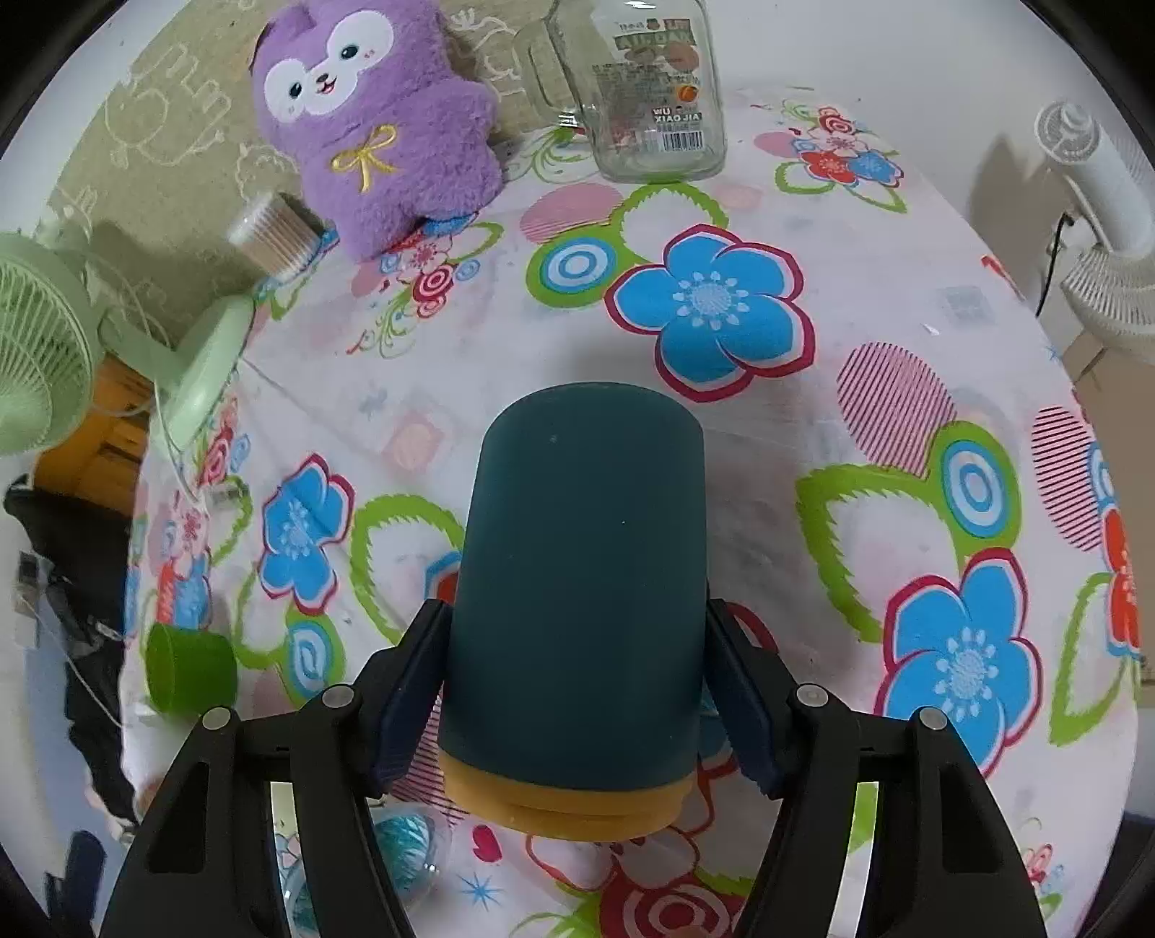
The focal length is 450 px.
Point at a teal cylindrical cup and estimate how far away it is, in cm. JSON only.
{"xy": [579, 610], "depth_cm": 8.6}
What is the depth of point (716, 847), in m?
0.103
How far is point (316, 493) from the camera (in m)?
0.195
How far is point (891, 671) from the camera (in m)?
0.105
